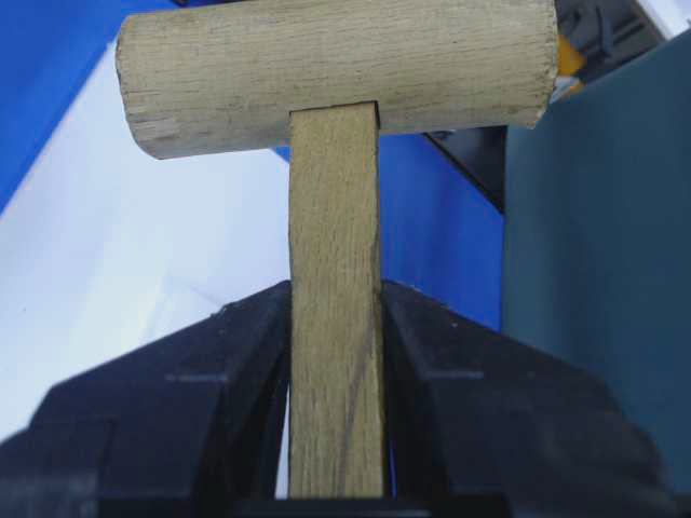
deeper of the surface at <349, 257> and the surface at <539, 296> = The surface at <539, 296>
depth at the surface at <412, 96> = 15.6cm
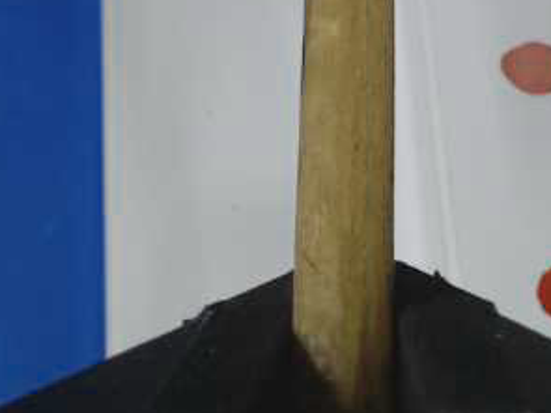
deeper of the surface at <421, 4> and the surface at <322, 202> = The surface at <421, 4>
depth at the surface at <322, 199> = 12.7cm
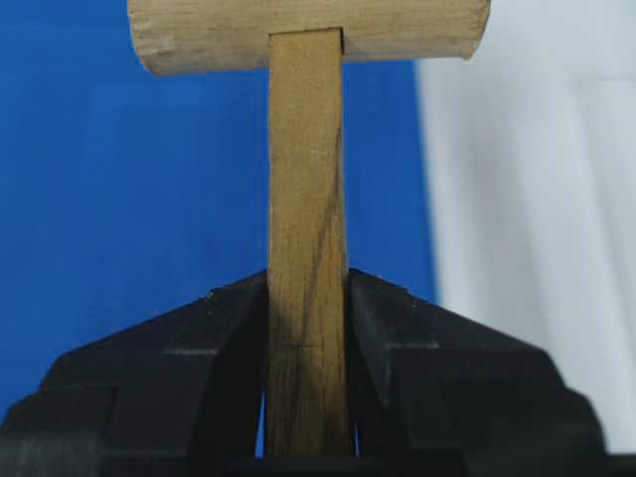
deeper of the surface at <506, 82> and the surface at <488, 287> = The surface at <506, 82>
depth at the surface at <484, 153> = 33.9cm
